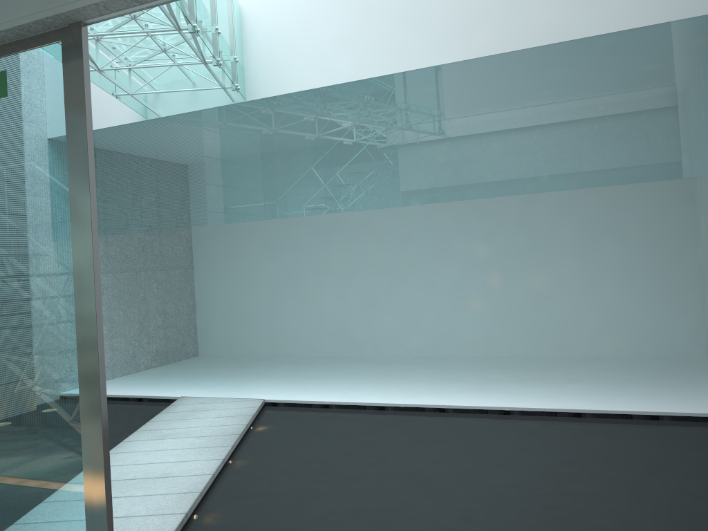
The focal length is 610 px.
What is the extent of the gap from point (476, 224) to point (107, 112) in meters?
4.09

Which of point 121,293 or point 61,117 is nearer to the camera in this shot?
point 61,117

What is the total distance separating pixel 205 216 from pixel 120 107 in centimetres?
148

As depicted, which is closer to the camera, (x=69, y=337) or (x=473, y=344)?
(x=69, y=337)

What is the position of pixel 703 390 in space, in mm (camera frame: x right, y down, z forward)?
(2681, 1120, 4701)

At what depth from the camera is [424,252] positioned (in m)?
7.21

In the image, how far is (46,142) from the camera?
219 centimetres

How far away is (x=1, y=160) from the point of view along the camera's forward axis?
2.28 m

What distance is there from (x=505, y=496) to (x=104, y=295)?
17.6ft

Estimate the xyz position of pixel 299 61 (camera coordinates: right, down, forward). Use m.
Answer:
(-0.47, -1.57, 5.26)

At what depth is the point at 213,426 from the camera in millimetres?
4542

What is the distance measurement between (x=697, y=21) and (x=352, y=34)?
252 cm

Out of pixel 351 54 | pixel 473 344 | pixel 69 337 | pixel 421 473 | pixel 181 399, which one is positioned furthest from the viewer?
pixel 473 344

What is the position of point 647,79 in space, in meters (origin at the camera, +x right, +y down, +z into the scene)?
(2.02, -1.13, 4.22)

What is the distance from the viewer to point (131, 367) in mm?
7278

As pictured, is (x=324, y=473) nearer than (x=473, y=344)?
Yes

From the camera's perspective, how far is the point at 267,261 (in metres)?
8.03

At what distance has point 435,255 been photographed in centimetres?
715

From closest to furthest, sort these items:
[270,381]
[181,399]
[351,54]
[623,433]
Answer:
[623,433], [351,54], [181,399], [270,381]

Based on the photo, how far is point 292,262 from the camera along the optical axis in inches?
310

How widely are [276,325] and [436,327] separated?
2145 millimetres

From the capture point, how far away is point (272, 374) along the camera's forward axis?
6.63m

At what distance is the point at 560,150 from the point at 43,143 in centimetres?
346
